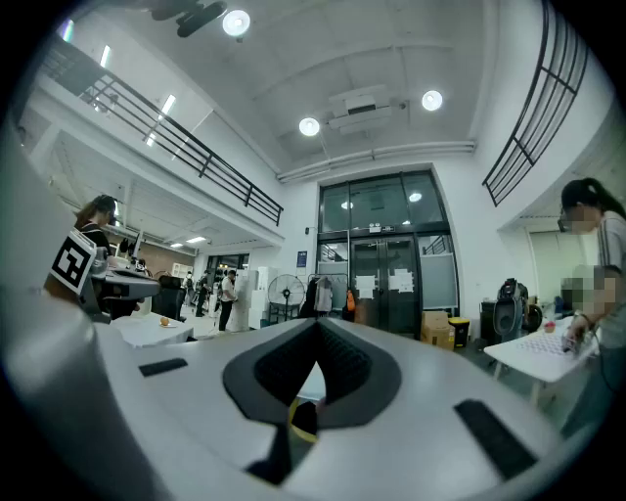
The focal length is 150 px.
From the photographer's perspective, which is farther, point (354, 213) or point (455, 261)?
point (354, 213)

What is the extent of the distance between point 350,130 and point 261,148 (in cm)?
267.3

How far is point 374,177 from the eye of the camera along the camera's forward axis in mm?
4158

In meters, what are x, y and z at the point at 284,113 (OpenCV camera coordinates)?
(-0.969, -3.747, 3.250)

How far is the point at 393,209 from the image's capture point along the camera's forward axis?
3704mm

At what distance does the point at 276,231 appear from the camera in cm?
407.6

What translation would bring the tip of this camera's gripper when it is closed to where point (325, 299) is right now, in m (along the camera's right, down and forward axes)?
(0.164, 1.185, 3.212)

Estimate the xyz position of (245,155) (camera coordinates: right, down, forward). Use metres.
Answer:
(-2.027, -2.570, 3.478)

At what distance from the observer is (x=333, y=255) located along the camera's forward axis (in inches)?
157.55

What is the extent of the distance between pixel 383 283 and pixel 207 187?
422.2 cm

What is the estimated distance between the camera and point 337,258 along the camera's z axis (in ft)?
12.835

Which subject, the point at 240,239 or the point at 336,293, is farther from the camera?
the point at 240,239

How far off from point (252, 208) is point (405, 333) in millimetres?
4784

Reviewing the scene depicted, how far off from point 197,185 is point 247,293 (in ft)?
9.828

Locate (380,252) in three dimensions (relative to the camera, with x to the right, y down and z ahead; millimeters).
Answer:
(1546, 148, 3481)

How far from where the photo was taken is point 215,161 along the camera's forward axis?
2.639 metres

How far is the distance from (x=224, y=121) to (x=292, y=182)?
2849mm

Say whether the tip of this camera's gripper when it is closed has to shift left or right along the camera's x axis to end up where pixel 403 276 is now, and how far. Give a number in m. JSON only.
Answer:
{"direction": "right", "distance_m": 1.989}

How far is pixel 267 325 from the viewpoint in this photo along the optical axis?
337.1cm

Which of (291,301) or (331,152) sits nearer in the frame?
(291,301)

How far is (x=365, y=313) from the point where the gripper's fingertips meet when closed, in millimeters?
3672

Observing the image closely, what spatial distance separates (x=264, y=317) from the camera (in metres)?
3.409

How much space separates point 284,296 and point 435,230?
3887mm

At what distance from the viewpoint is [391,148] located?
3.304 m

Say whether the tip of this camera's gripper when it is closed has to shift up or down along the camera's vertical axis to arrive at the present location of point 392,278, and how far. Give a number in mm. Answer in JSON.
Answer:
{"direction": "down", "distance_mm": 687}
